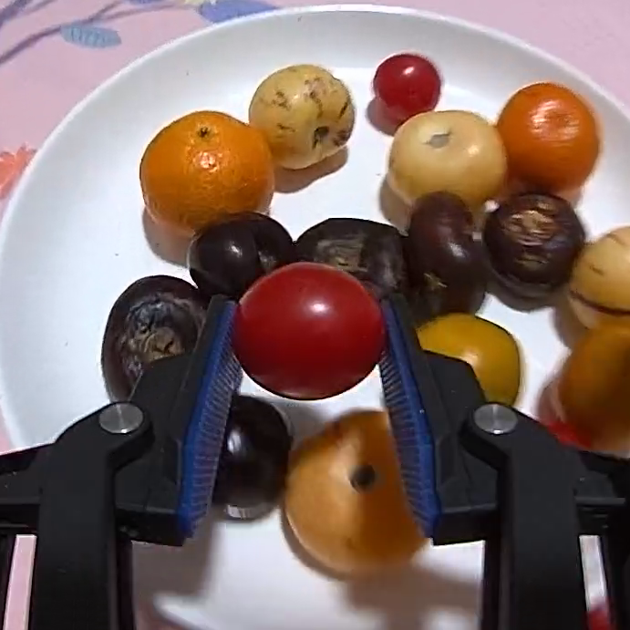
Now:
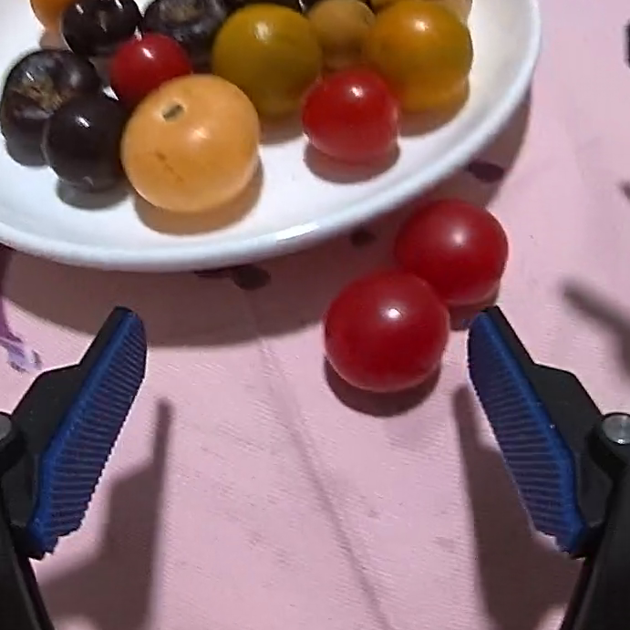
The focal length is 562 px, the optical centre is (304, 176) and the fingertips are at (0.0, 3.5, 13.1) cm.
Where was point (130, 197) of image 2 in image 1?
[278, 521]
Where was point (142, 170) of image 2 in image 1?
[313, 534]
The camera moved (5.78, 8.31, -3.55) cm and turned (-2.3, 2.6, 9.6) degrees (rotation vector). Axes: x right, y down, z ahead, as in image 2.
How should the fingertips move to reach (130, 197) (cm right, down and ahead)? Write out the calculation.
Match in image 1: (278, 521)
Lens distortion: too large to triangulate
Depth by eye ~ 17.8 cm
Right of the camera ~ -5.7 cm
Down from the camera ~ 0.7 cm
Offset = (right, down, depth) - fingertips = (-5.7, 0.7, 17.8) - (0.0, 3.5, 13.1) = (-5.7, -2.8, 4.7) cm
If I closed now, would that point be between the fingertips? no
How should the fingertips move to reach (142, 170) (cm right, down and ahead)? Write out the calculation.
Match in image 1: (313, 534)
Lens distortion: too large to triangulate
Depth by eye ~ 15.5 cm
Right of the camera = (x - centre x) * depth / focal length = (142 - 304) * 15.5 / 562 = -4.5 cm
Down from the camera = (y - centre y) * depth / focal length = (170 - 176) * 15.5 / 562 = -0.2 cm
Offset = (right, down, depth) - fingertips = (-4.5, -0.2, 15.5) - (0.0, 3.5, 13.1) = (-4.5, -3.7, 2.4) cm
If I closed now, would that point be between the fingertips? no
